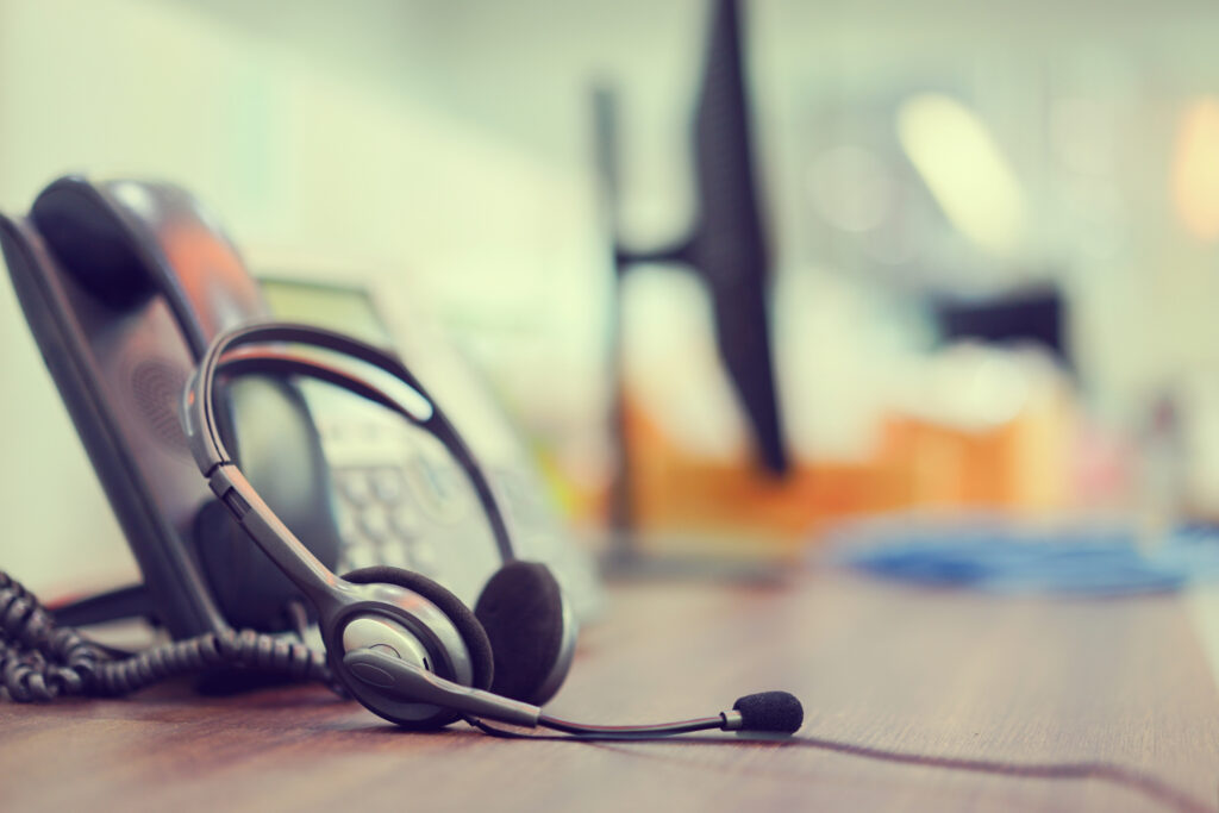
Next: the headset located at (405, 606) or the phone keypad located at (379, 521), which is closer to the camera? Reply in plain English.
Between the headset located at (405, 606) and the phone keypad located at (379, 521), the one that comes first in depth is the headset.
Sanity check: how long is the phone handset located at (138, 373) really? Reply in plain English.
End to end, the phone handset located at (138, 373) spans about 18.0 centimetres.
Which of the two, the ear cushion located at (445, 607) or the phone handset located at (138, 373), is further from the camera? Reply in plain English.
In terms of distance to the camera, between the ear cushion located at (445, 607) and the phone handset located at (138, 373) the larger belongs to the phone handset.
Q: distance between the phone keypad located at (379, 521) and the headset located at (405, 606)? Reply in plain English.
Going straight from the phone keypad located at (379, 521) to the headset located at (405, 606) covers 15.0 centimetres.
